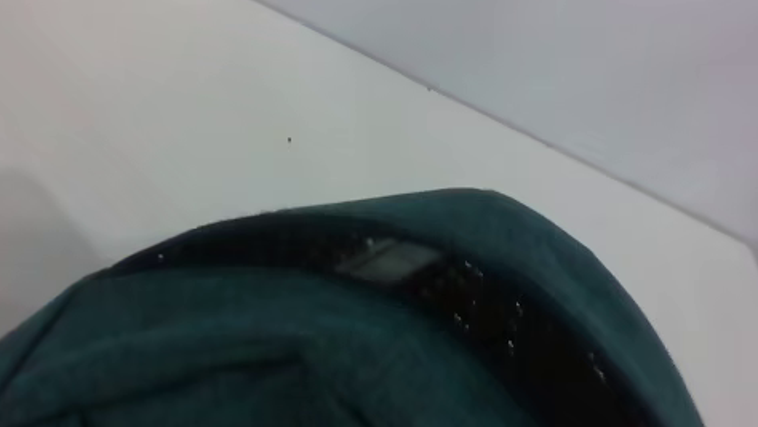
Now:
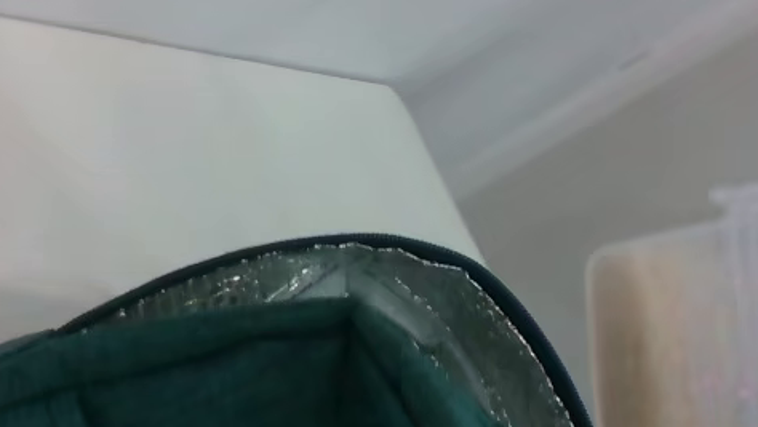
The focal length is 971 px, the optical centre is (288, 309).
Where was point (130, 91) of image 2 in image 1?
[532, 185]
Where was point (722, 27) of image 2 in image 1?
out of view
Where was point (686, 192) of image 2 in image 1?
out of view
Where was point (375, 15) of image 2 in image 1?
out of view
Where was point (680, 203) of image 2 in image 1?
out of view
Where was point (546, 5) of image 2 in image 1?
out of view
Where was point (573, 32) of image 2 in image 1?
out of view
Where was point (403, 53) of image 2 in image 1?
out of view
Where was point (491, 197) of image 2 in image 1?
out of view
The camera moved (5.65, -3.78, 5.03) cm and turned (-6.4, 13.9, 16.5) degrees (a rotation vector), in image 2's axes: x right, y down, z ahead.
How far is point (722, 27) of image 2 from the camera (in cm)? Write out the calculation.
Match in image 1: out of view, so can't triangulate
Depth by eye ≈ 119.9 cm
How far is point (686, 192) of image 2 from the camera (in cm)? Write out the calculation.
Match in image 1: out of view, so can't triangulate
Depth by eye ≈ 138.4 cm
